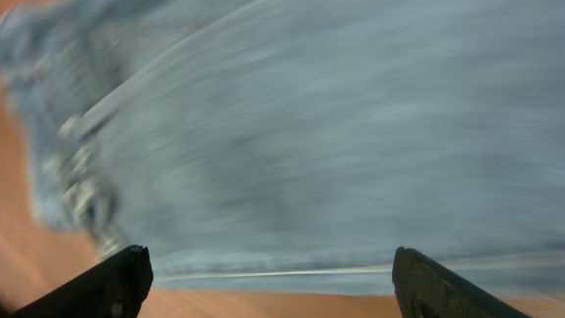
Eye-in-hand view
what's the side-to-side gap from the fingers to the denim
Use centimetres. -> Right 1.1 cm.
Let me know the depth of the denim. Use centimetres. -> 22.6 cm.
